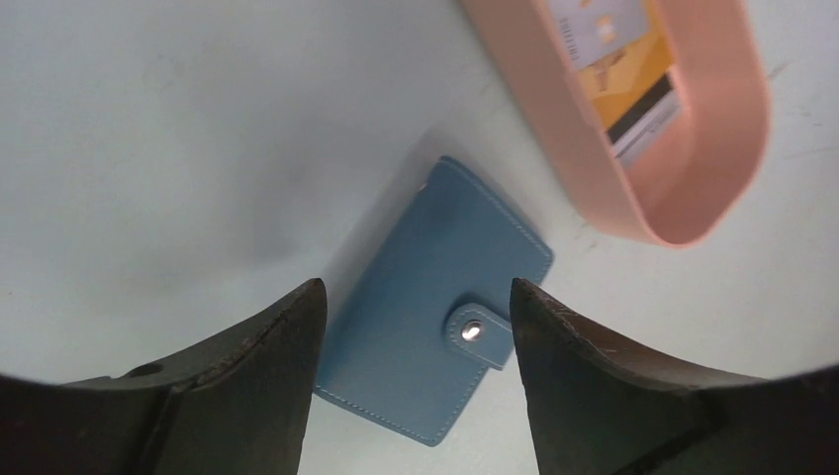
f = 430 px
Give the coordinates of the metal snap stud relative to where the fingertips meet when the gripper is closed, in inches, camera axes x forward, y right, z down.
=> (1.2, 0.9, 0.8)
